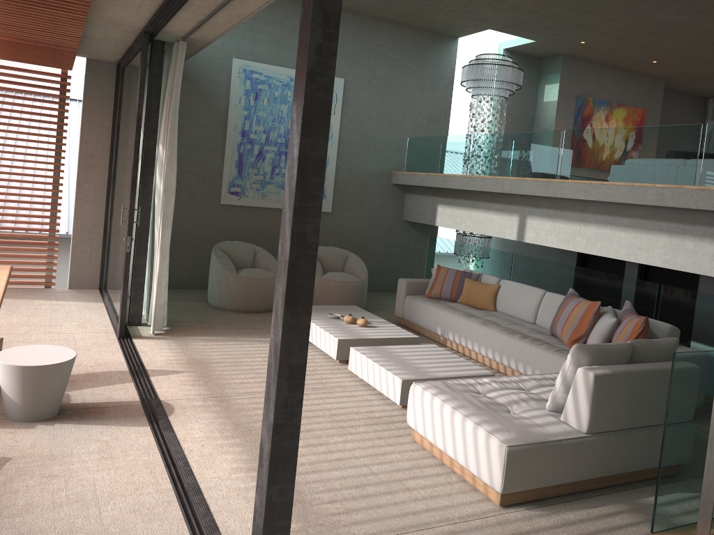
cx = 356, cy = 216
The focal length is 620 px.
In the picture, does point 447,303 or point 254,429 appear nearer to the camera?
point 254,429

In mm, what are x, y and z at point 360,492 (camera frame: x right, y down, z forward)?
(21, 1527, 3403)

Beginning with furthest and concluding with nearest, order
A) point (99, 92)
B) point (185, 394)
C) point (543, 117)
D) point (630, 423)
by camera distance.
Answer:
point (543, 117)
point (99, 92)
point (185, 394)
point (630, 423)

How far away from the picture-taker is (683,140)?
222 inches

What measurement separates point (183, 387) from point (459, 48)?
7702mm

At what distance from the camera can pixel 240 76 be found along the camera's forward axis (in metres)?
8.67

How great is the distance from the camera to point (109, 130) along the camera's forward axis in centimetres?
800

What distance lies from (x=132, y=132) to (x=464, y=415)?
434cm

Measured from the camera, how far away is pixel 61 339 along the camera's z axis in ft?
18.8

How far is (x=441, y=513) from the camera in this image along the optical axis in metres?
3.26

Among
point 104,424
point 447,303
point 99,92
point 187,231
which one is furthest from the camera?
point 187,231

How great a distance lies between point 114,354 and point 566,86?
860 centimetres

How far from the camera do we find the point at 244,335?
21.2ft

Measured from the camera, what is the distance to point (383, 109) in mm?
9760

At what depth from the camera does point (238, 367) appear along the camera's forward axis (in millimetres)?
5376

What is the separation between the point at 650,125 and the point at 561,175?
19.8ft

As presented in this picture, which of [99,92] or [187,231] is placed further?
[187,231]

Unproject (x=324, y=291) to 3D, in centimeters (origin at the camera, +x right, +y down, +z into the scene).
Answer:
(-42, 98, 795)

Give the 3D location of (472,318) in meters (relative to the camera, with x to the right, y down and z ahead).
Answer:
(1.22, 1.09, 6.51)

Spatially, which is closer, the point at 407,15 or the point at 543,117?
the point at 407,15

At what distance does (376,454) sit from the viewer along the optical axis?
3.90m

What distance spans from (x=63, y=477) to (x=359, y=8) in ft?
24.8

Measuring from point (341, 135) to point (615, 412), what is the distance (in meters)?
6.55
